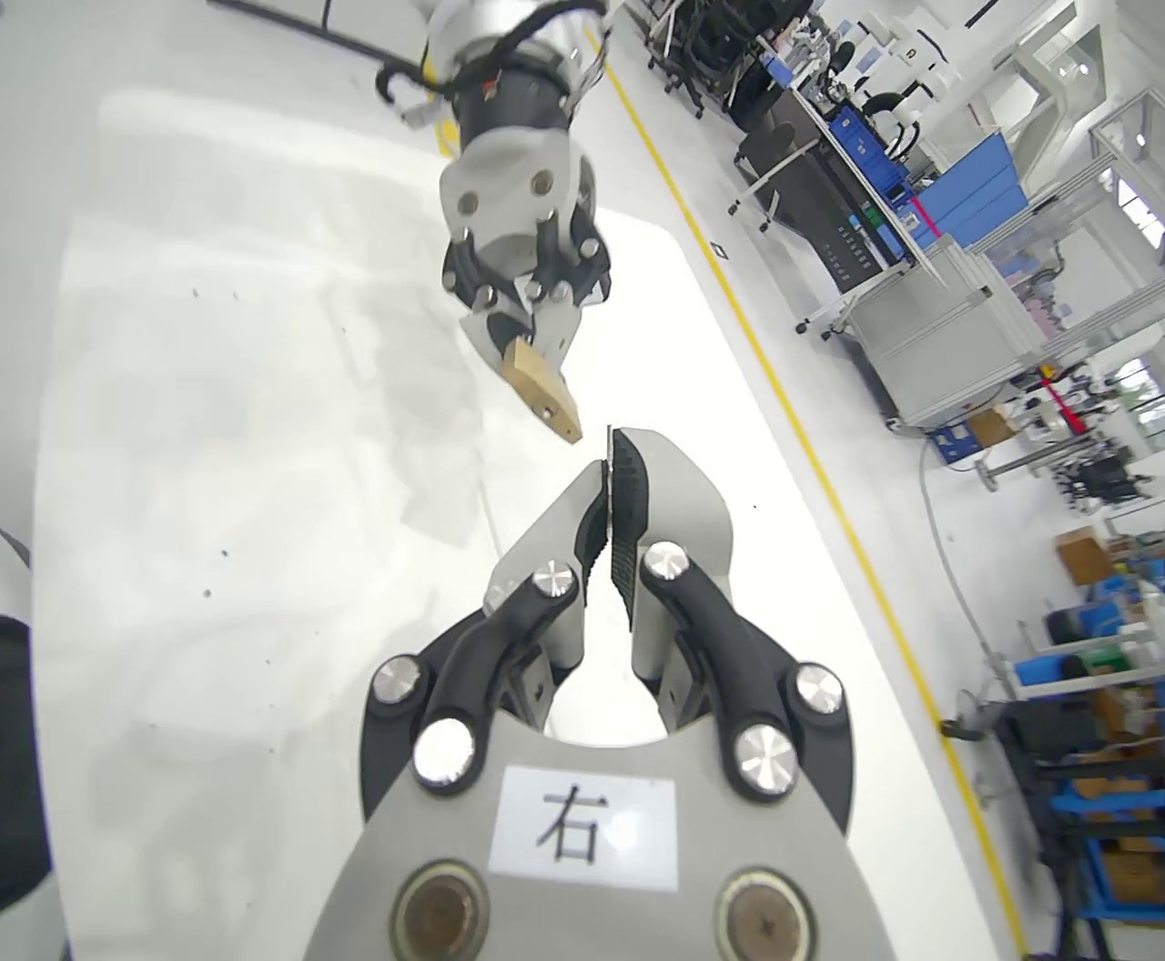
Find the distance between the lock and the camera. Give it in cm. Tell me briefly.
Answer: About 19.2 centimeters from the camera.
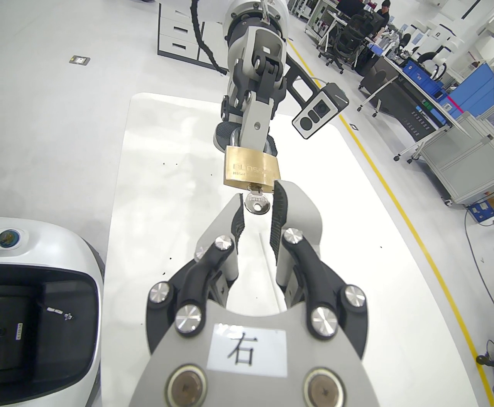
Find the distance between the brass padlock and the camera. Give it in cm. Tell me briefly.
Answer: About 14.6 centimeters from the camera.
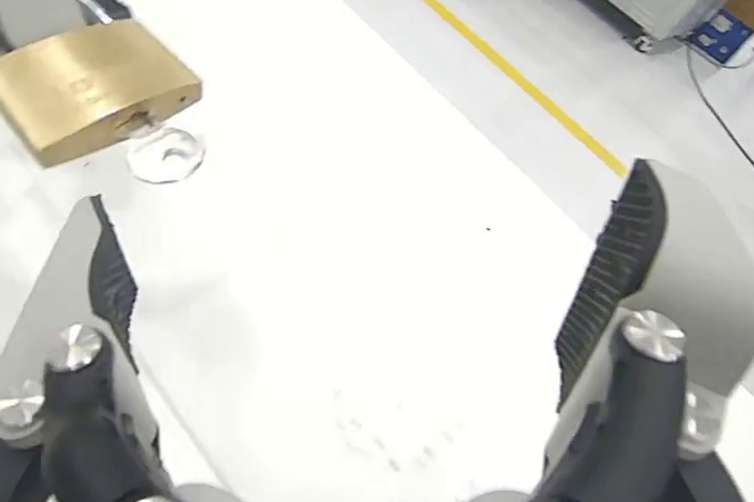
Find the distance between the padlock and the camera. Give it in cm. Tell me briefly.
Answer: About 14.1 centimeters from the camera.
